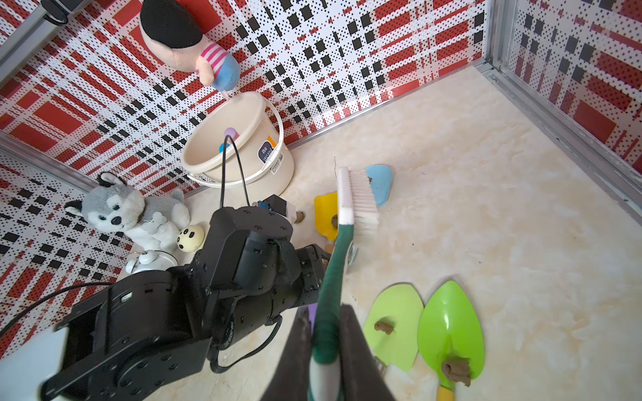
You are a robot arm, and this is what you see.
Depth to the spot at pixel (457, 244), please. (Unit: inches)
13.2 in
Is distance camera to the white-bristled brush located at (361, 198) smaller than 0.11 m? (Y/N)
N
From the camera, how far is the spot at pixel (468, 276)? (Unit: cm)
30.9 cm
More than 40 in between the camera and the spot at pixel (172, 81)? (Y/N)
N
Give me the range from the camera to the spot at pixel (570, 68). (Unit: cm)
37.8 cm
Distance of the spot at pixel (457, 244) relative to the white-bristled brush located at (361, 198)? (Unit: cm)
24.4 cm
